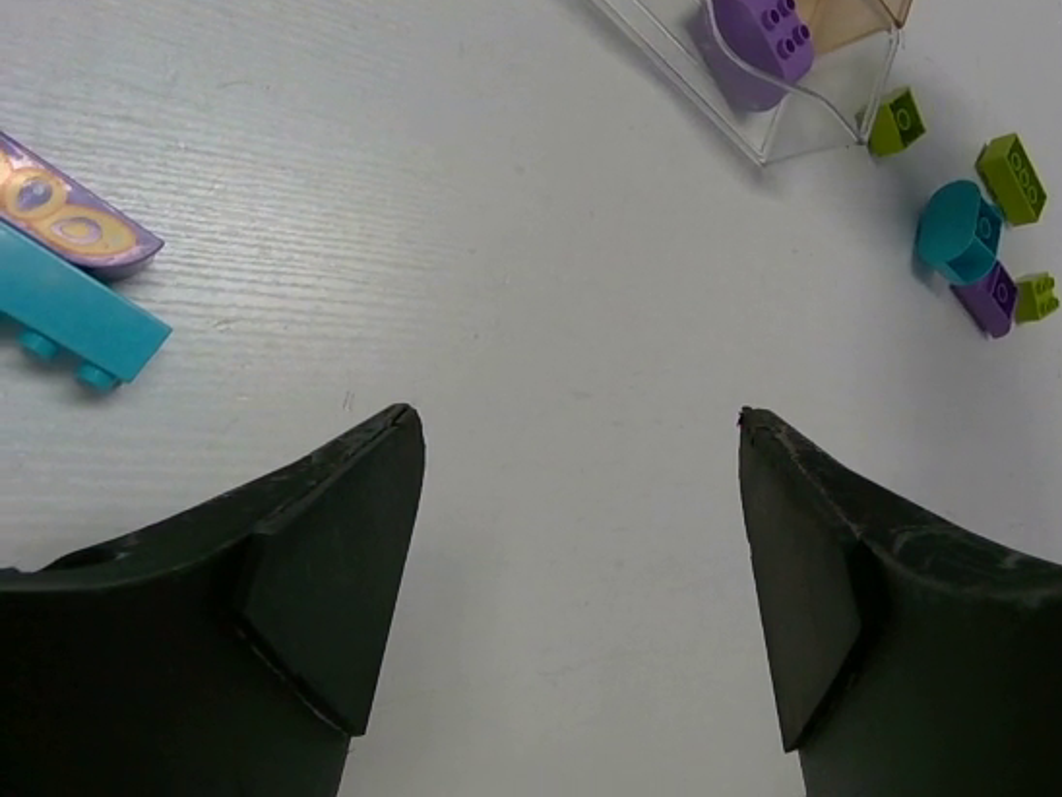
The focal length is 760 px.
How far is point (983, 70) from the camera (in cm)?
59.6
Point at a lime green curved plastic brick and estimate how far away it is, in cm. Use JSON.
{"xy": [1004, 167], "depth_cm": 56.1}
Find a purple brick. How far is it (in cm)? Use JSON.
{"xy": [989, 301], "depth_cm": 52.9}
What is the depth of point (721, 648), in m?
0.378
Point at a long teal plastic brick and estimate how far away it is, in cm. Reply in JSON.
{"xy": [66, 311], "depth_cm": 20.2}
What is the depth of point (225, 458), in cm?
25.1
